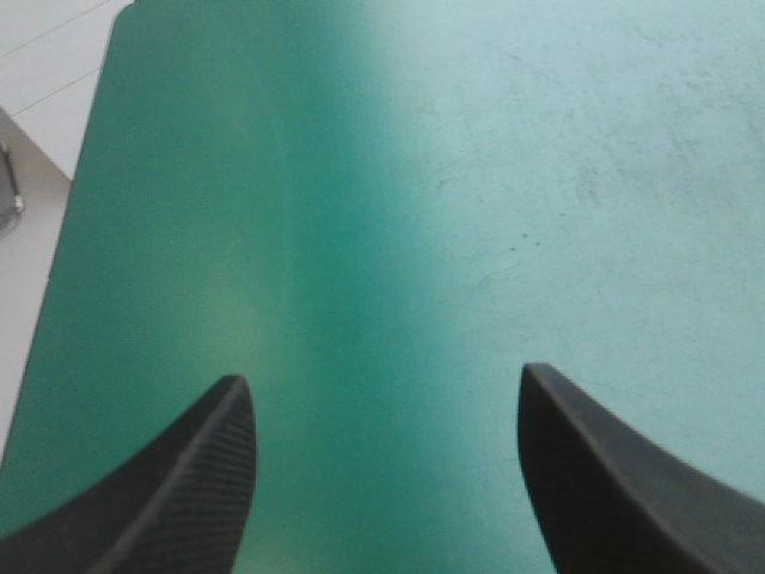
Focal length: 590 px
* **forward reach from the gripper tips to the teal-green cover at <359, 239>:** 31.0 centimetres
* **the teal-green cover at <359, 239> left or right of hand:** Left
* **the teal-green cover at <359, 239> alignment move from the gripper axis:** Left: 1.3 centimetres / down: 7.0 centimetres
